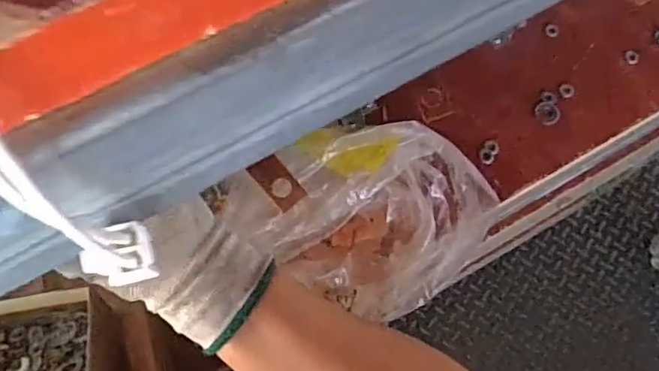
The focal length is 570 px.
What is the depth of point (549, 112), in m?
0.49
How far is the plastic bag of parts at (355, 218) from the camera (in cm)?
40.9
